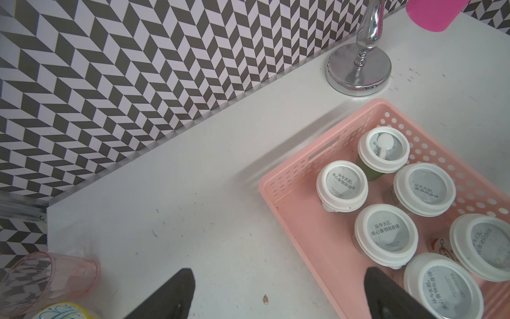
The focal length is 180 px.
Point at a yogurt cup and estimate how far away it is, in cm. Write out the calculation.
Location: (342, 184)
Edges: (342, 160), (342, 212)
Size in the image = 212 - 160 = 52 px
Physical size: about 7.2 cm
Depth = focal length * physical size / size in the image = 180 * 7.2 / 52 = 24.9 cm
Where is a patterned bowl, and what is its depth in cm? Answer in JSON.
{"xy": [66, 310], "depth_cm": 23.5}
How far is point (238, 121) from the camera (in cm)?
41.7
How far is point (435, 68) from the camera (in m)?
0.423
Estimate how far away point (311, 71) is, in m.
0.460
